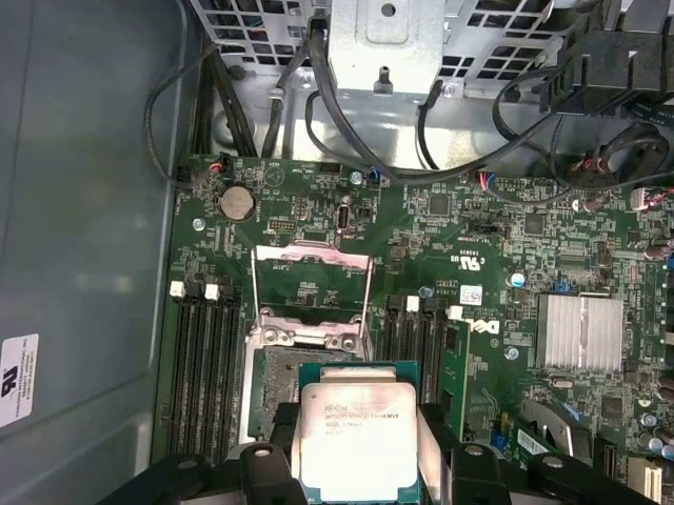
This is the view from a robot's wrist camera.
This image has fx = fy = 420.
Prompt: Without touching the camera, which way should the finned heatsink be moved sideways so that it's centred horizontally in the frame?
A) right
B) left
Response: B

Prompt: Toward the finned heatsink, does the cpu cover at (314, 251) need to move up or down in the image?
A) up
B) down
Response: B

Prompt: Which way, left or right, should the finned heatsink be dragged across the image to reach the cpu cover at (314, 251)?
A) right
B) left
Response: B

